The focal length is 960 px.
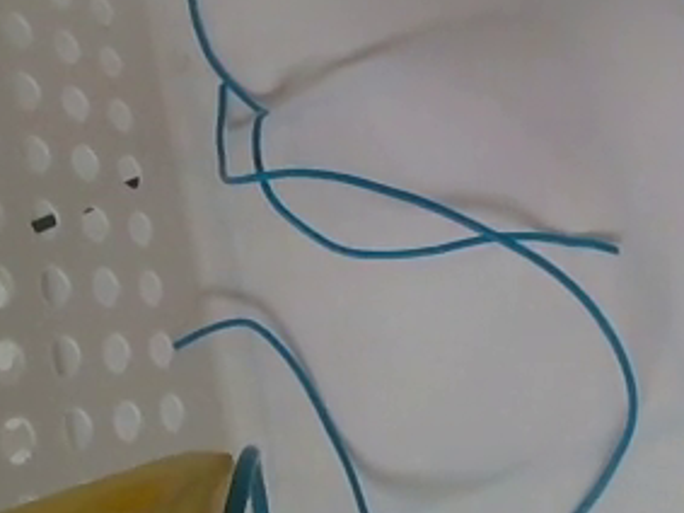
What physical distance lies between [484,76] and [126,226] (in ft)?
0.305

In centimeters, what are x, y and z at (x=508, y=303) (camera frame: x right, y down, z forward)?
(3.9, 1.1, 22.0)

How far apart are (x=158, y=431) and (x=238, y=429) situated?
2.6 cm

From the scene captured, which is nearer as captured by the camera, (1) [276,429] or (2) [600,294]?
(2) [600,294]

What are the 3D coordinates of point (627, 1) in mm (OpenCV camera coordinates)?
(66, -59, 212)

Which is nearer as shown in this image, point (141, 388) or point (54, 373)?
point (54, 373)

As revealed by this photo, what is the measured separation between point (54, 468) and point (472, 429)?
8.9cm

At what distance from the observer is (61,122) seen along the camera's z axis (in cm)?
22.4

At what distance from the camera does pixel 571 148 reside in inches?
8.49

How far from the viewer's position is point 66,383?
205 millimetres

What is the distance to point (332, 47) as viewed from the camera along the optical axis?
242mm

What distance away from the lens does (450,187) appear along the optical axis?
0.746ft

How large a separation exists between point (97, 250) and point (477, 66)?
0.321 ft

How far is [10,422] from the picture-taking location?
191 millimetres

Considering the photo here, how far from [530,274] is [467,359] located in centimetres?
2.5

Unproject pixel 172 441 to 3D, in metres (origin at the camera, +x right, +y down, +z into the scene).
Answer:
(-0.038, 0.041, 0.229)

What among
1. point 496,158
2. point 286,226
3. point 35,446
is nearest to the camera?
point 35,446

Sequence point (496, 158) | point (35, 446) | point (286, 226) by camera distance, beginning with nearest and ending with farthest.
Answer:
1. point (35, 446)
2. point (496, 158)
3. point (286, 226)

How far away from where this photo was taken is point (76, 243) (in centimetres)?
21.8

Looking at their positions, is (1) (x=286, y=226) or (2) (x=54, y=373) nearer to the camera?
(2) (x=54, y=373)

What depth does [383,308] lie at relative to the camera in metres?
0.233

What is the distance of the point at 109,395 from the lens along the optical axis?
0.215m
